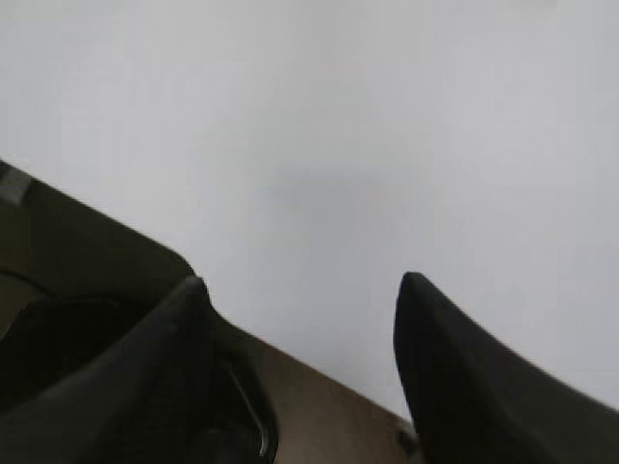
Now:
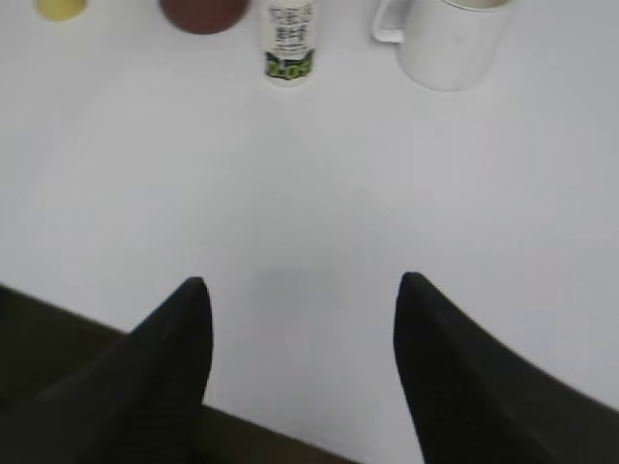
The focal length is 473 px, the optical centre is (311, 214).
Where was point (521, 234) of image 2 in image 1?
[596, 172]
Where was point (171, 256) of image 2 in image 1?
[211, 159]
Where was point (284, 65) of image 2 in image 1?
out of view
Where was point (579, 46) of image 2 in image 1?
out of view
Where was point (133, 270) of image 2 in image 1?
[172, 169]
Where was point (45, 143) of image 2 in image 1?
[78, 15]
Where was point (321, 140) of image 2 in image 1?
[384, 39]
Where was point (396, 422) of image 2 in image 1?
hidden
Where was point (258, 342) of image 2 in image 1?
[296, 259]
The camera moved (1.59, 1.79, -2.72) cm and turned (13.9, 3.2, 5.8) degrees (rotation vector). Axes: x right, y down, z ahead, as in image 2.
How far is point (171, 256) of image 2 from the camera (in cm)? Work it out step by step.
Same point in image 1: (211, 159)
Lens distortion: small
Corrected for the turn = (211, 159) rotated by (-13.9, -3.2, -5.8) degrees = (183, 286)
Shift in y = 286 − 256 = 30 px
Pixels from centre = 286 − 214 = 72 px
Depth = (focal length × move down − pixels from centre × move ahead) / shift = (473 × 1.79 − 72 × (-2.72)) / 30 = (846.67 − (-195.84)) / 30 = 1042.51 / 30 = 34.8 cm
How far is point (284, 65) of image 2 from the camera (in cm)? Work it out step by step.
Same point in image 1: out of view, so can't triangulate
Depth by eye ≈ 40.0 cm
